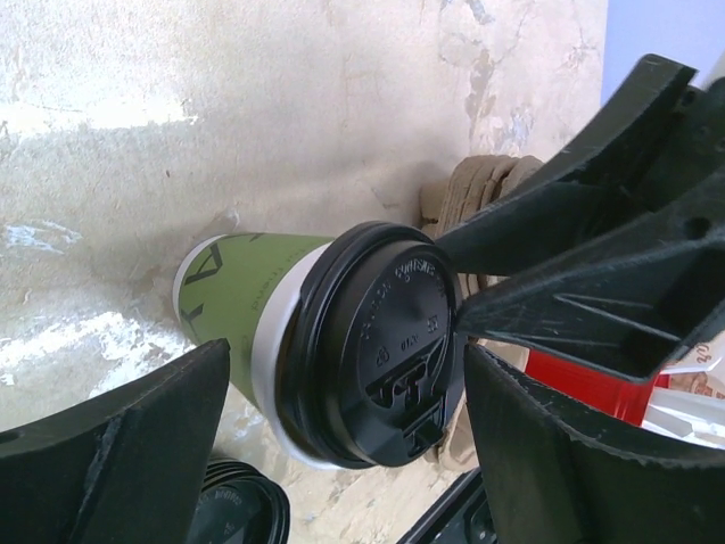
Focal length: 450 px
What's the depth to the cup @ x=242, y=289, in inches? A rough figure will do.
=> About 6 inches from the camera.
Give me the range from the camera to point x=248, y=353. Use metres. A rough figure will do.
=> 0.15 metres or so.
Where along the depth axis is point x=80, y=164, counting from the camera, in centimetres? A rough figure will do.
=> Maybe 18 centimetres.
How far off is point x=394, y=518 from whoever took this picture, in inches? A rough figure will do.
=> It's roughly 16 inches from the lens.
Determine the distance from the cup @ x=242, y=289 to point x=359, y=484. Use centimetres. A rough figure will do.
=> ~25 centimetres
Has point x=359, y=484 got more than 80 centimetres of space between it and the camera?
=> No
